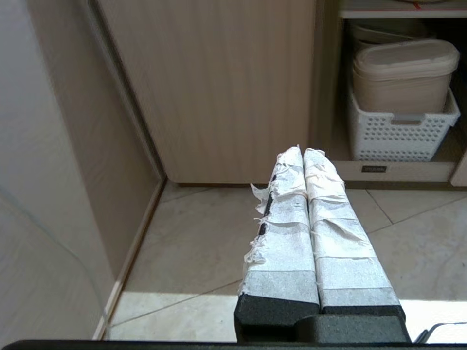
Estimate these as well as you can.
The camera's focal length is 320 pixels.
estimated depth of the container @ (x=404, y=71): 74.2 cm.
width of the container @ (x=404, y=71): 22.8 cm.
